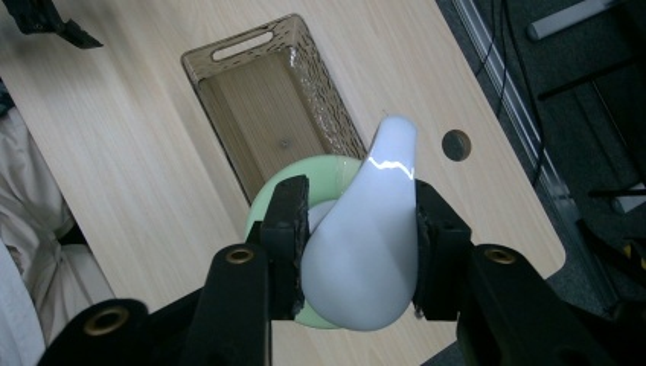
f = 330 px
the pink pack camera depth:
Not found.
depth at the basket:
45.8 centimetres.
